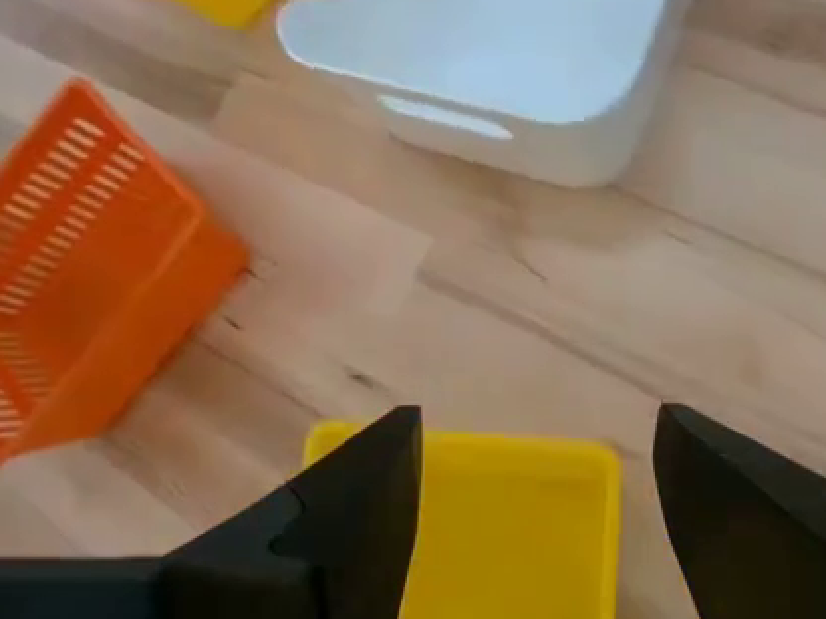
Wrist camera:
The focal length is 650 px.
Horizontally, the orange basket at (86, 260) falls on this side of the gripper in the photo: left
To place the orange basket at (86, 260) at the yellow basket at (505, 616), the robot would have to move it horizontally to the right in the image.
In this photo, the way the orange basket at (86, 260) must go, left or right, to reach the white basket at (505, 54) is right.
In image terms, the vertical direction the orange basket at (86, 260) must move to reach the white basket at (505, 54) is up.
the on-screen vertical direction for getting the orange basket at (86, 260) to the yellow basket at (505, 616) is down
